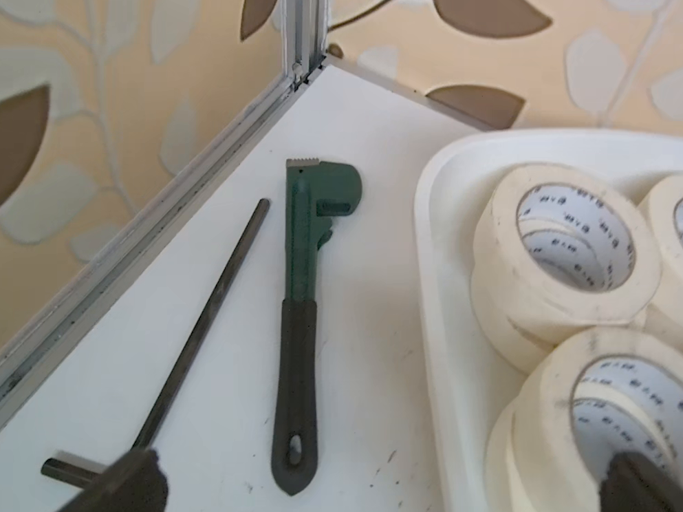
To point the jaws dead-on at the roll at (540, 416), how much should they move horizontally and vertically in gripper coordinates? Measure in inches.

right 3.0in, down 3.8in

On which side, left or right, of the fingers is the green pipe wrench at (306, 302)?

left

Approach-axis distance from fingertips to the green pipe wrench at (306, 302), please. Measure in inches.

7.3in

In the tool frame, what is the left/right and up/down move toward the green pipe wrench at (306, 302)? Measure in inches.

left 2.0in, down 4.0in

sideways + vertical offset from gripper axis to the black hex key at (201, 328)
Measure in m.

left 0.118m, down 0.109m

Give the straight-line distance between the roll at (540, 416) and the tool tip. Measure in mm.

154mm

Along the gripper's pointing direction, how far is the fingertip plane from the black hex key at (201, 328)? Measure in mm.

171mm

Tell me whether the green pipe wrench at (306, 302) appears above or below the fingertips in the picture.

above

